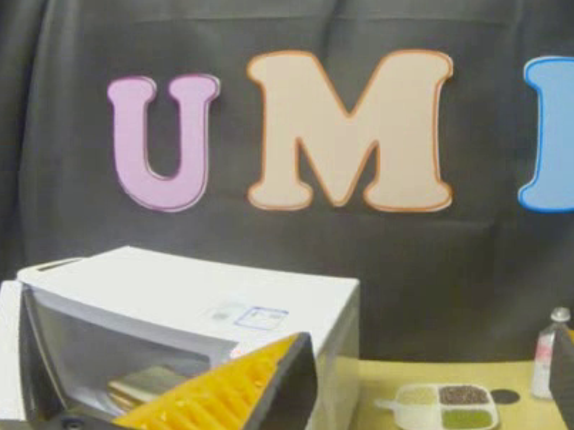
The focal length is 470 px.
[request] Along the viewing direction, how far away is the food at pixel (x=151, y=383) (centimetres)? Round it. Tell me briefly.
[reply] 66 centimetres from the camera.
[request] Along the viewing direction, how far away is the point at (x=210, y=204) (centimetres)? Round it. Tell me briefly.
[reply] 90 centimetres from the camera.
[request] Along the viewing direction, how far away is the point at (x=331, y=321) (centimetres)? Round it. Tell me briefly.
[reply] 52 centimetres from the camera.
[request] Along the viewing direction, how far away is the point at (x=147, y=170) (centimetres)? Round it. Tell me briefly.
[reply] 95 centimetres from the camera.
